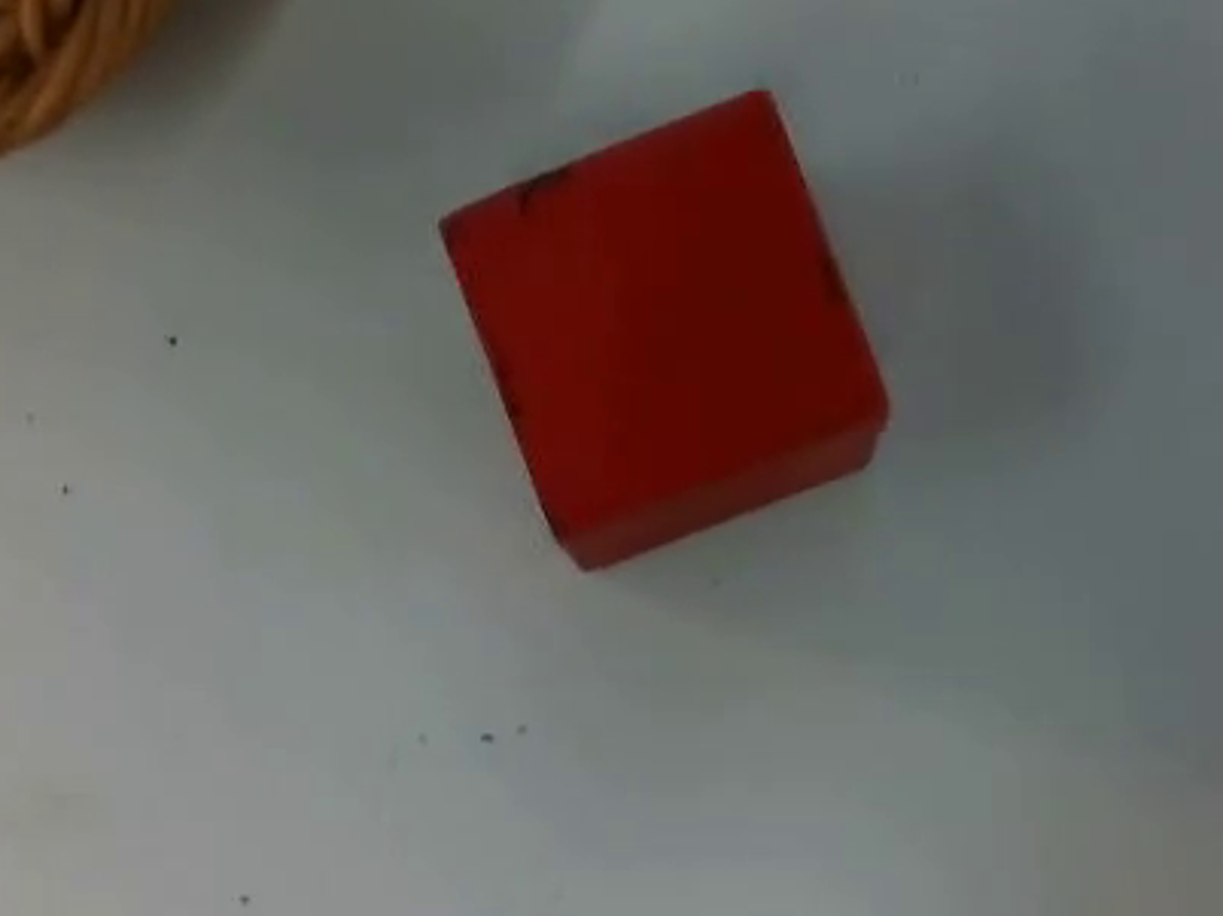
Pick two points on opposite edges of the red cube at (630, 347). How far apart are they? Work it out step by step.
Real size ≈ 4.9 cm
Edge pixels: (499, 398), (839, 267)
Size in the image = √((839 - 499)² + (398 - 267)²) = 364 px
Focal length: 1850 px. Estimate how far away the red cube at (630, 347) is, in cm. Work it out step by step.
Depth = focal length · real size / size in the image = 1850 · 4.9 / 364 = 24.9 cm
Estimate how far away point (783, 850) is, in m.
0.291
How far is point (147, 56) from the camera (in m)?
0.308
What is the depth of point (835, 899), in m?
0.290
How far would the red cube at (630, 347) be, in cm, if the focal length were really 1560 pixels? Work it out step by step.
Depth = focal length · real size / size in the image = 1560 · 4.9 / 364 = 21.0 cm
